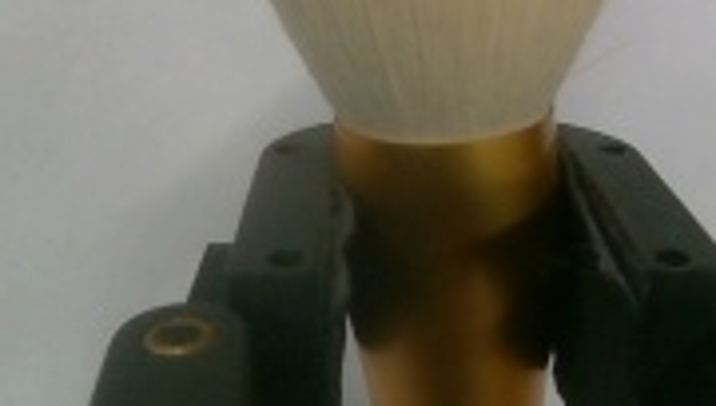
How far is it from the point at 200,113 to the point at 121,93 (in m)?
0.015

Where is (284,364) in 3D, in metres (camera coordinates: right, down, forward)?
(-0.006, 0.013, 0.073)

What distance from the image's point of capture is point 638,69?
184 millimetres

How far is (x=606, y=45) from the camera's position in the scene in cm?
18.4

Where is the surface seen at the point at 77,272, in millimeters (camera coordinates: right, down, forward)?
(-51, 12, 157)

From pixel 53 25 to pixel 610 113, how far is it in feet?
0.374

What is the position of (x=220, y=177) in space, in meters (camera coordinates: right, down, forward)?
(-0.026, -0.005, 0.164)

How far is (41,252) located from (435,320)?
9.7cm

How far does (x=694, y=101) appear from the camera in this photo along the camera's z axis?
185 millimetres

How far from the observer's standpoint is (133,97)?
16.4cm

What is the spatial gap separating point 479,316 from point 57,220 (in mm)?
100

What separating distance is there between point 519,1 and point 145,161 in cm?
11.3

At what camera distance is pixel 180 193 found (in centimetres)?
16.3

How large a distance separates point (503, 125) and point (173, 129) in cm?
10.6

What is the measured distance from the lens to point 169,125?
0.539 ft

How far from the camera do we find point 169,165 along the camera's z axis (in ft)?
0.535

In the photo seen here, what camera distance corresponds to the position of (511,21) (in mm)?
62

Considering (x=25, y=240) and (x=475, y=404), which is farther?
(x=25, y=240)

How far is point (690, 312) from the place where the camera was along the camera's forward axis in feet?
0.236
